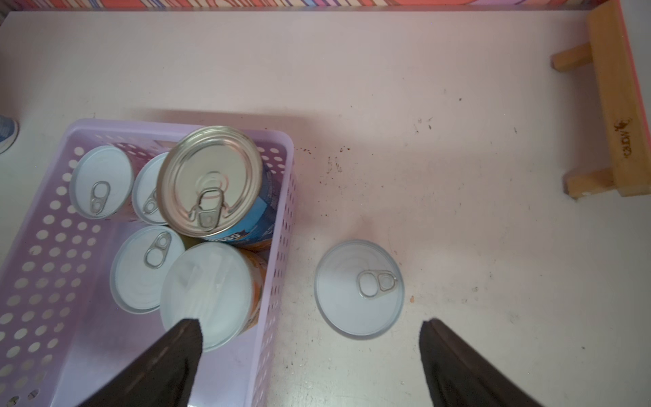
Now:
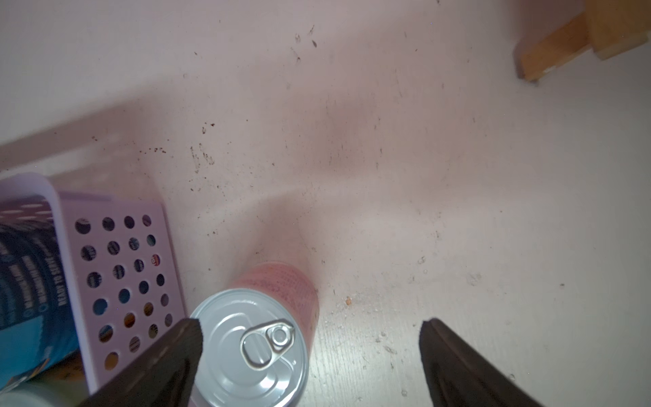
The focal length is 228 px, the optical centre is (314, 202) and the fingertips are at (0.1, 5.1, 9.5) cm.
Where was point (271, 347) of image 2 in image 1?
[379, 287]
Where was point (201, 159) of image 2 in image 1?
[333, 166]
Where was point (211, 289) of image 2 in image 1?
[310, 253]
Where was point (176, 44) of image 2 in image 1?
[339, 96]
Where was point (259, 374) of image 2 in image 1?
[363, 302]
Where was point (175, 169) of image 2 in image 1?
[313, 166]
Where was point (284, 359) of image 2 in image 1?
[384, 299]
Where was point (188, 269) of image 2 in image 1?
[298, 233]
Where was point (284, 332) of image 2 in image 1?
[390, 280]
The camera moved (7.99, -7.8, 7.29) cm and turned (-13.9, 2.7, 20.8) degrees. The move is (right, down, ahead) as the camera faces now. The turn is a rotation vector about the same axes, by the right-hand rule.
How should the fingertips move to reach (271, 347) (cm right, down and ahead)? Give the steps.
Match in image 1: (379, 287)
Lens distortion: small
Without the rotation = (379, 287) rotated by (13.9, -2.7, -20.8) degrees = (380, 204)
Disparity in y = 204 − 347 = -143 px
Pixels from centre = 204 − 202 = 2 px
Depth = (focal length × move down − pixels from centre × move ahead) ÷ disparity = (228 × (-7.8) − 2 × 7.29) ÷ (-143) = (-1778.4 − 14.58) ÷ (-143) = -1792.98 ÷ (-143) = 12.5 cm
Right of the camera ≈ -2.3 cm
Down from the camera ≈ 7.4 cm
Offset = (right, down, depth) − fingertips = (-2.3, 7.4, 12.5) − (0.1, 5.1, 9.5) = (-2.4, 2.3, 3.0) cm
If I closed now, would that point be between the fingertips? no
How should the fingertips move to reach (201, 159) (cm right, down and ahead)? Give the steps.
Match in image 1: (333, 166)
Lens distortion: small
Without the rotation = (333, 166) rotated by (13.9, -2.7, -20.8) degrees = (298, 104)
Disparity in x = 298 − 201 = 97 px
Pixels from centre = 298 − 314 = -16 px
Depth = (focal length × move right − pixels from centre × move ahead) ÷ disparity = (228 × 7.99 − (-16) × 7.29) ÷ 97 = (1821.72 − (-116.64)) ÷ 97 = 1938.36 ÷ 97 = 20.0 cm
Right of the camera ≈ -9.9 cm
Down from the camera ≈ -3.6 cm
Offset = (right, down, depth) − fingertips = (-9.9, -3.6, 20.0) − (0.1, 5.1, 9.5) = (-10.0, -8.7, 10.5) cm
If I closed now, would that point be between the fingertips? no
